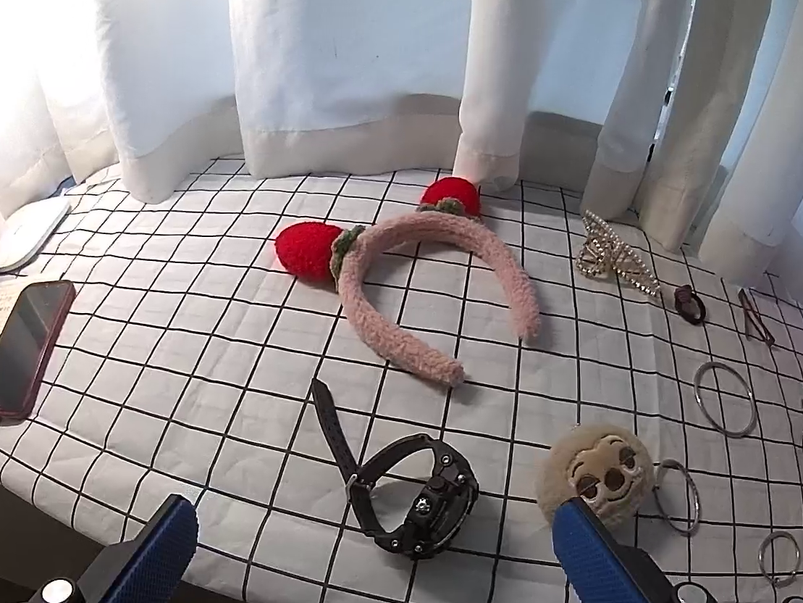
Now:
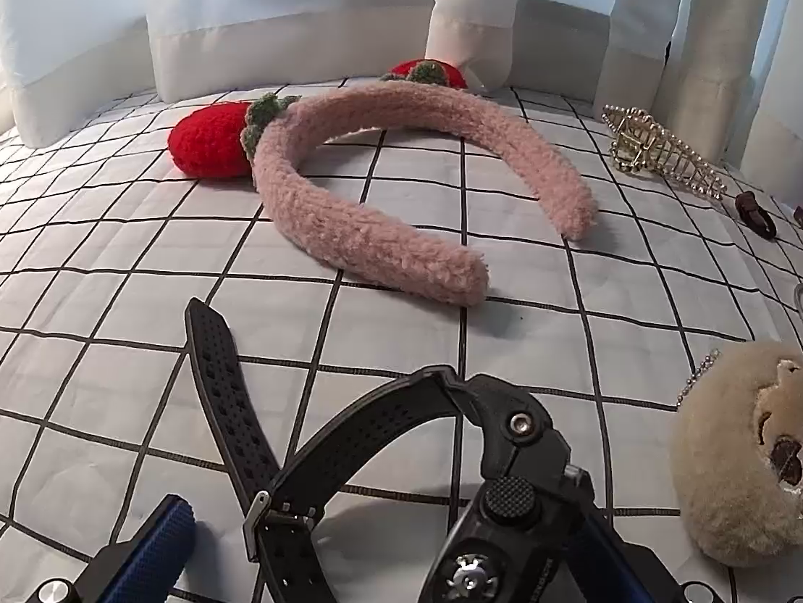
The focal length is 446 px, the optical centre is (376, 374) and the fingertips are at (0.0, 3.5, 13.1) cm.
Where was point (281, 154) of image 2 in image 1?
[355, 282]
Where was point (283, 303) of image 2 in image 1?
[357, 378]
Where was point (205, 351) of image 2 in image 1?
[323, 408]
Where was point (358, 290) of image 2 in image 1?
[396, 372]
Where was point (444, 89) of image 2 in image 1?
[460, 219]
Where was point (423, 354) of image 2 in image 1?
[427, 412]
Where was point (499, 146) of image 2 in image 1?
[493, 264]
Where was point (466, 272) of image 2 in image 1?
[450, 375]
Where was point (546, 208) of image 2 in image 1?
[512, 317]
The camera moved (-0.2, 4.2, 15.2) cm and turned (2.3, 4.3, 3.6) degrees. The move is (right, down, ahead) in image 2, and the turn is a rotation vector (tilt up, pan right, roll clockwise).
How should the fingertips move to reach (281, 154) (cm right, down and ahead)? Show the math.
Match in image 1: (355, 282)
Lens distortion: too large to triangulate
Depth by eye ≈ 17.4 cm
Right of the camera ≈ -4.1 cm
Down from the camera ≈ -9.6 cm
From the fingertips = (right, down, depth) - fingertips = (-4.1, -9.6, 17.4) - (0.0, 3.5, 13.1) = (-4.1, -13.1, 4.3) cm
Between the fingers? no
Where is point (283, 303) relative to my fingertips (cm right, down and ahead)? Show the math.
Match in image 1: (357, 378)
Lens distortion: small
Without the rotation = (357, 378) rotated by (-2.3, -4.3, -3.6) degrees = (324, 398)
Disparity in y = 398 - 303 = 95 px
Pixels from centre = 398 - 374 = 24 px
Depth = (focal length · move down - pixels from centre · move ahead) / disparity = (446 · 4.2 - 24 · 15.2) / 95 = (1873.2 - 364.8) / 95 = 1508.4 / 95 = 15.9 cm
Right of the camera = (x - centre x) · depth / focal length = (283 - 376) · 15.9 / 446 = -3.3 cm
Down from the camera = (y - centre y) · depth / focal length = (303 - 374) · 15.9 / 446 = -2.5 cm
From the fingertips = (right, down, depth) - fingertips = (-3.3, -2.5, 15.9) - (0.0, 3.5, 13.1) = (-3.3, -6.0, 2.8) cm
Between the fingers? no
